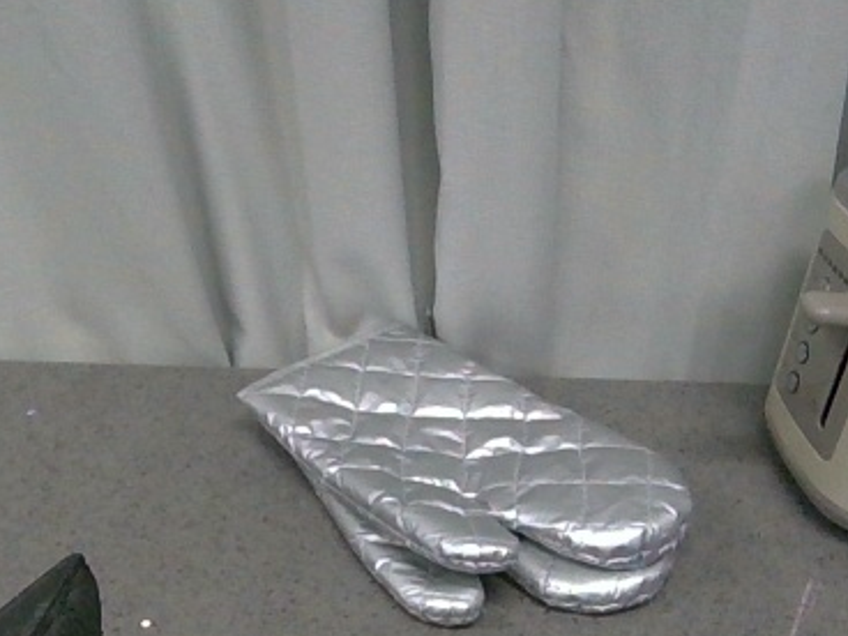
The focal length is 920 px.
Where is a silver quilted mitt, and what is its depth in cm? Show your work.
Pixel: (436, 462)
Endpoints: (250, 387), (653, 595)
Size in the image = √((653 − 250)² + (595 − 387)²) = 454 px
Actual size ≈ 28.1 cm
Distance = focal length × actual size / size in the image = 920 × 28.1 / 454 = 56.9 cm
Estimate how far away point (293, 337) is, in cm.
69.7
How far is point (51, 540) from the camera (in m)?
0.53
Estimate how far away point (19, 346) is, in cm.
69.5
